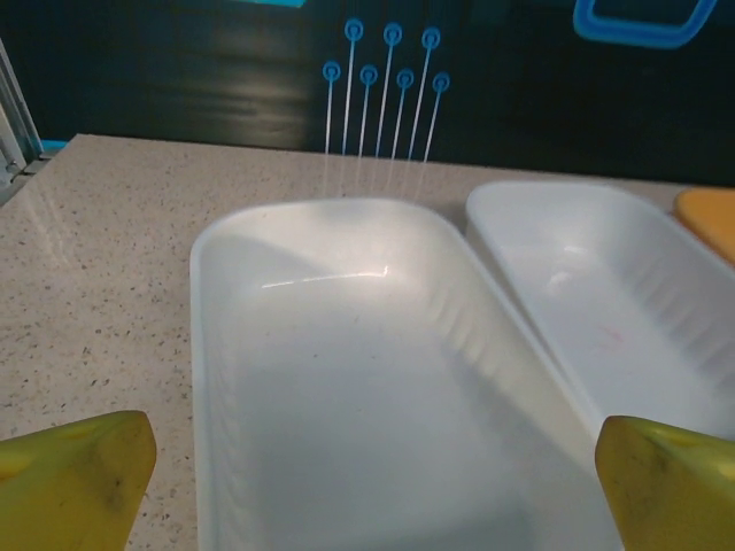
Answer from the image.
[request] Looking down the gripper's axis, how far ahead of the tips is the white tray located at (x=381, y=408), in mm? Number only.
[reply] 127
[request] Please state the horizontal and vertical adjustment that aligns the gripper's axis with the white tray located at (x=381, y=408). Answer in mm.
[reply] 5 right, then 112 down
